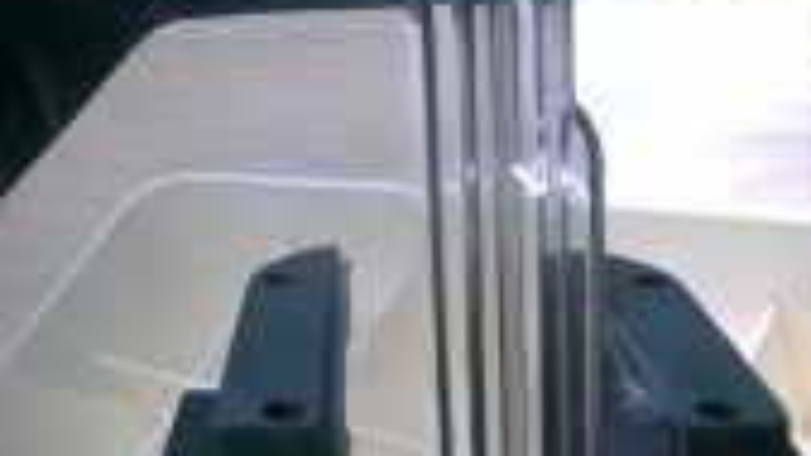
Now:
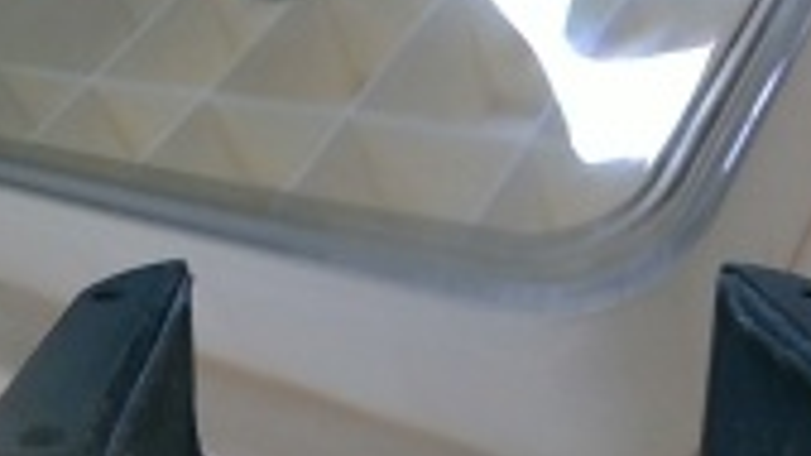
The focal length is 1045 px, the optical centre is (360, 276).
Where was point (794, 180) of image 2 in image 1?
out of view
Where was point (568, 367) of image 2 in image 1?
out of view
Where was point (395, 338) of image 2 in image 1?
out of view
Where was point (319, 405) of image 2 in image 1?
out of view
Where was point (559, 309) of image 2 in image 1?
out of view
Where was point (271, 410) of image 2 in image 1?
out of view
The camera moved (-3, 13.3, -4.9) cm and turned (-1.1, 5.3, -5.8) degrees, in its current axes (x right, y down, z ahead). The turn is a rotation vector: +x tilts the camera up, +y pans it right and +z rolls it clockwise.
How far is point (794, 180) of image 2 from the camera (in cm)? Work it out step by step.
Match in image 1: out of view, so can't triangulate
Depth: about 23.9 cm
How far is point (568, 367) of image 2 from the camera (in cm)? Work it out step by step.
Match in image 1: out of view, so can't triangulate
Depth: about 20.0 cm
